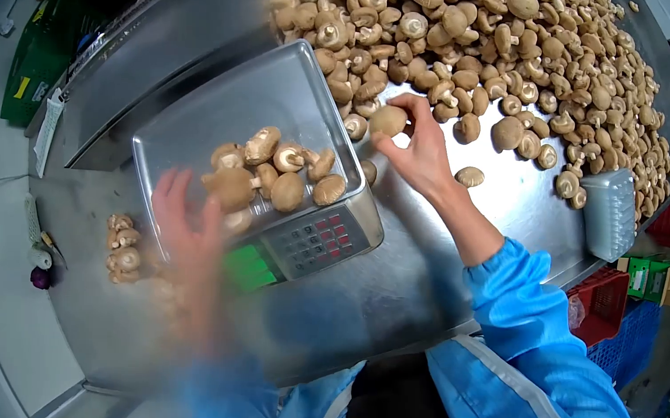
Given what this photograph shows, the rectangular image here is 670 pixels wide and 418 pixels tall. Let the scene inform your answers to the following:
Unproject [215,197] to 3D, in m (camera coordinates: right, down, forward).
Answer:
(-0.132, -0.013, 0.284)

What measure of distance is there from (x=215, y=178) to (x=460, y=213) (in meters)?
0.287

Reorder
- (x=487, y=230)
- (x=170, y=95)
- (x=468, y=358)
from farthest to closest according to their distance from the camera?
(x=170, y=95) → (x=487, y=230) → (x=468, y=358)

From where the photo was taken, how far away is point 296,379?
1.747 feet

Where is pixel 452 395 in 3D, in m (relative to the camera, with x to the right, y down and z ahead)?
(0.116, 0.190, 0.210)

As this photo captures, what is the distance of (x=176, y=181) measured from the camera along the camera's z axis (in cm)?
26.3

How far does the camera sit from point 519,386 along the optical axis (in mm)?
168

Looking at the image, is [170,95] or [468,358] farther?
[170,95]

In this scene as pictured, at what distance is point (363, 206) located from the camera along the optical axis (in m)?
0.398

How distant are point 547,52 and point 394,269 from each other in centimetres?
49.6

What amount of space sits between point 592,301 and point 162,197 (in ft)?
6.786

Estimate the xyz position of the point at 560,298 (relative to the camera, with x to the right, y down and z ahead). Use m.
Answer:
(0.279, 0.110, 0.240)

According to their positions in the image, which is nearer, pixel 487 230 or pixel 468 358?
pixel 468 358

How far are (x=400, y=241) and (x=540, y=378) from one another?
320 mm

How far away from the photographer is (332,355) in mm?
504

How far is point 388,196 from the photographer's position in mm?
458

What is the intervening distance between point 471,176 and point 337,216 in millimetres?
227

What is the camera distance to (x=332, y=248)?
42.2 cm

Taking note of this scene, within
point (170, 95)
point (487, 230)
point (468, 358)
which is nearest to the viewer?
point (468, 358)

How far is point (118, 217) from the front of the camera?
0.468 meters

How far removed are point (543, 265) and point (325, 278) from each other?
1.127 ft

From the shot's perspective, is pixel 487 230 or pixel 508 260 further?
pixel 487 230

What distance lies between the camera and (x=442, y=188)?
29.8cm
